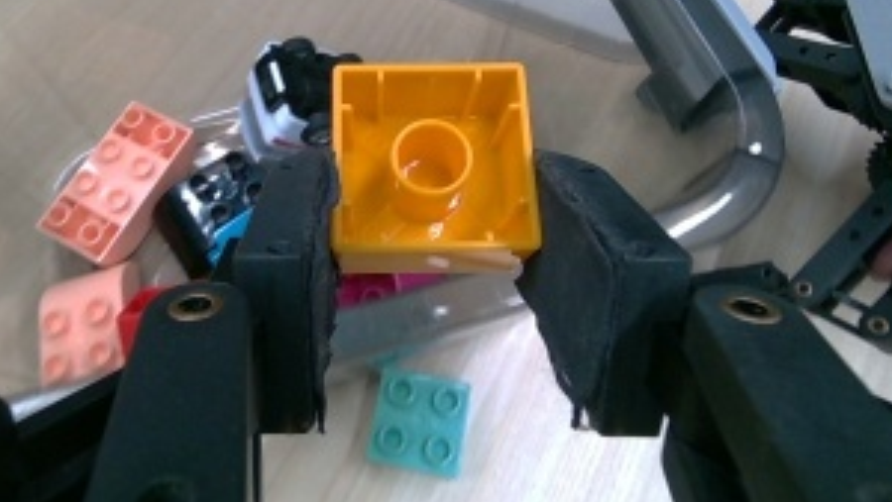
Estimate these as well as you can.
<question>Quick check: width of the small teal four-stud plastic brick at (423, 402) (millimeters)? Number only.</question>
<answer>31</answer>
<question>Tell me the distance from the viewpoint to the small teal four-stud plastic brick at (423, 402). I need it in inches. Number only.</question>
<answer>8.8</answer>
